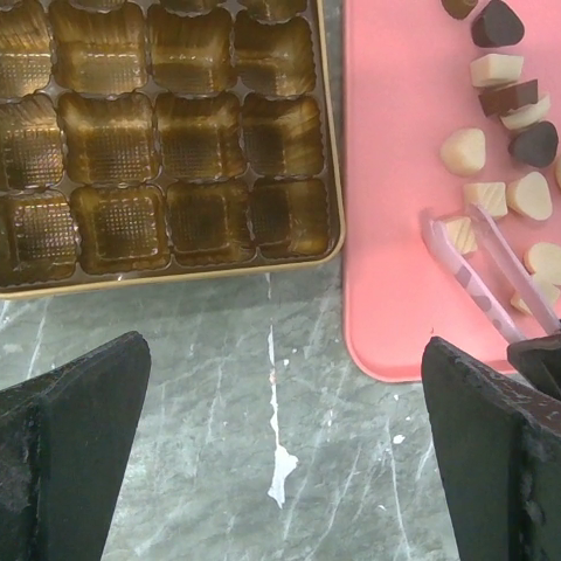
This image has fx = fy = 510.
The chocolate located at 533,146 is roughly 3.5 centimeters across.
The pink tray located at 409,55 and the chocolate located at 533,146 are 10.6 centimeters apart.
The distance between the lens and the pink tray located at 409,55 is 33.9 centimeters.
